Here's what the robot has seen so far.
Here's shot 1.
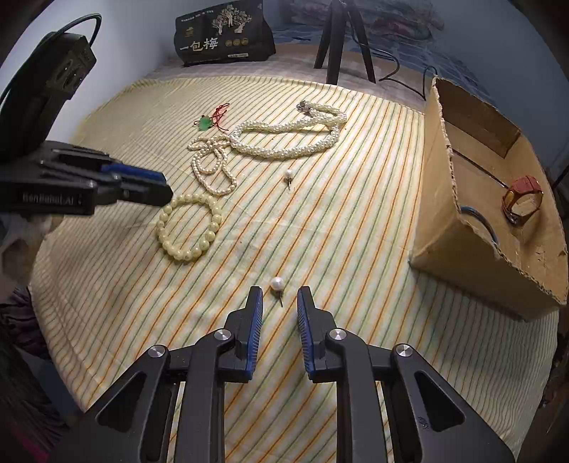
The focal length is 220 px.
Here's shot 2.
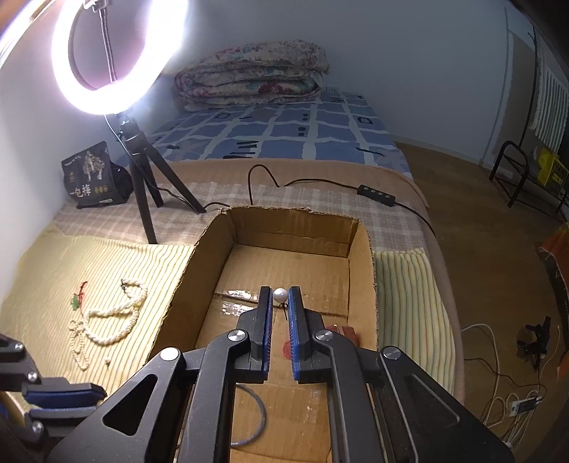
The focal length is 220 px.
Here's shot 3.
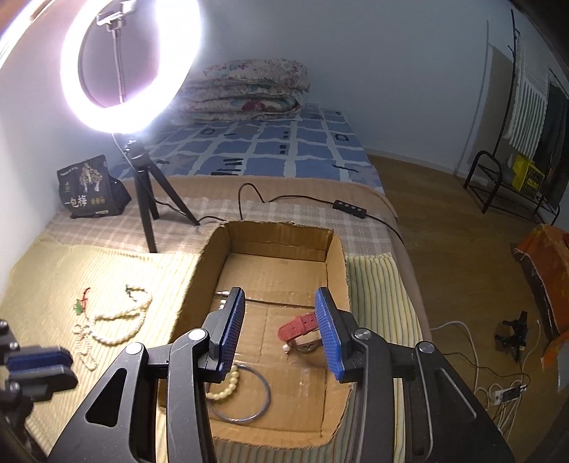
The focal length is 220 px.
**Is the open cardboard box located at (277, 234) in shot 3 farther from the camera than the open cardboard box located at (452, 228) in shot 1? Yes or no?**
Yes

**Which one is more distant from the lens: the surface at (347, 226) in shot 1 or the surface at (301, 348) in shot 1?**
The surface at (347, 226) in shot 1

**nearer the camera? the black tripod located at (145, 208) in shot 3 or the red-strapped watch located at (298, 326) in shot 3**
The red-strapped watch

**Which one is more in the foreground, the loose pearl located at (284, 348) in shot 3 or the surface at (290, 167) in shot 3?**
The loose pearl located at (284, 348) in shot 3

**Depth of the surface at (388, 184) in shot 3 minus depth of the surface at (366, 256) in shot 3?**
~33.7 inches

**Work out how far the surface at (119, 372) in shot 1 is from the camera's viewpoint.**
~4.4 inches

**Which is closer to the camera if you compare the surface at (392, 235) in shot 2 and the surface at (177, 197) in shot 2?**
The surface at (392, 235) in shot 2

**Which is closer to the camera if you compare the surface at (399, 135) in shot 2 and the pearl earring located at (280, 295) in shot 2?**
The pearl earring located at (280, 295) in shot 2

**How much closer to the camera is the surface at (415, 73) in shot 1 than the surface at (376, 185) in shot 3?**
8.9 inches

